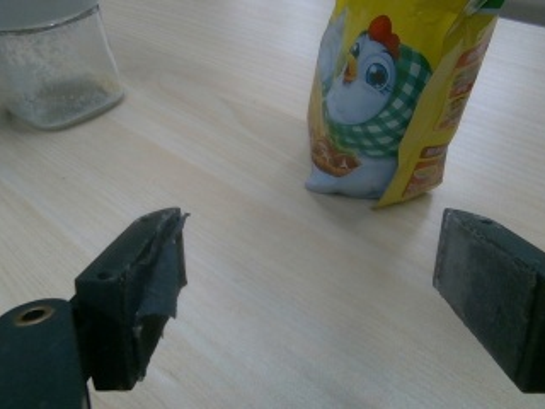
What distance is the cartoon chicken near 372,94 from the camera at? Approximately 0.153 m.
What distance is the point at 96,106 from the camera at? Approximately 0.269 m.
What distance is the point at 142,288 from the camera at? Approximately 0.072 m.
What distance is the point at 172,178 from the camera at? Approximately 0.223 m.
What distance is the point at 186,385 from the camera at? Approximately 0.141 m.
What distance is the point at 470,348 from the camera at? Approximately 0.150 m.
